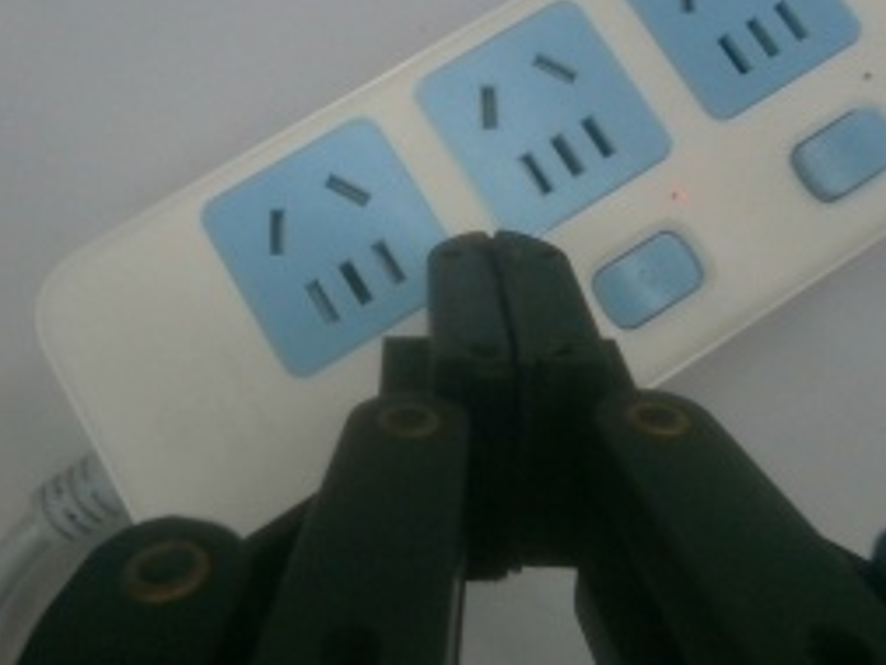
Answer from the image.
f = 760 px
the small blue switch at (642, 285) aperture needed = 10 mm
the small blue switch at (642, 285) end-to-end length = 17 mm
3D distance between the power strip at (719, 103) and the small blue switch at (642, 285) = 36 mm
